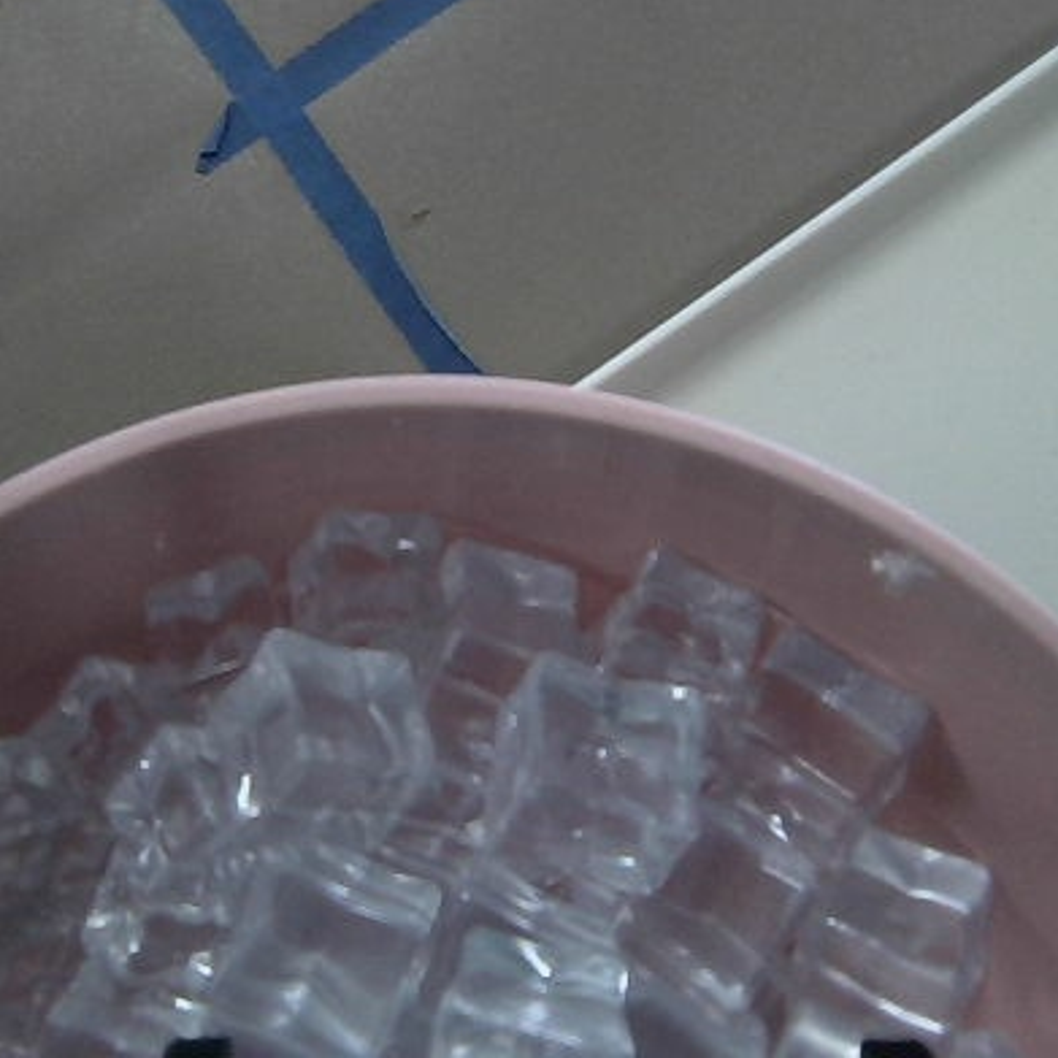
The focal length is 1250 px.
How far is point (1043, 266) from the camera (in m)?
0.24
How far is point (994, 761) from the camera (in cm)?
16.9
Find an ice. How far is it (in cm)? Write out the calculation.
Pixel: (488, 1018)
Edge pixels: (445, 993), (623, 993)
Span in the image = 623 − 445 = 178 px
Physical span ≈ 2.3 cm
Distance from the camera = focal length × physical span ÷ span in the image = 1250 × 2.3 ÷ 178 = 16.2 cm
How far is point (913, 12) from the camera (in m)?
0.25
